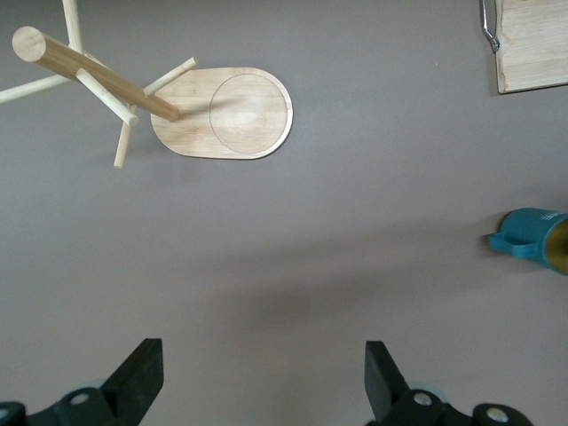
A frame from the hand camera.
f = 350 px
- What planar move lines the claw up with the rack at (232, 114), no forward motion?
- 74 millimeters to the left, 185 millimeters up
- What planar move lines the claw up with the cup at (532, 240), no forward motion?
- 335 millimeters to the right, 5 millimeters up
- In the approach direction, what's the distance between the fingertips and the rack at (232, 114)?
- about 377 millimeters
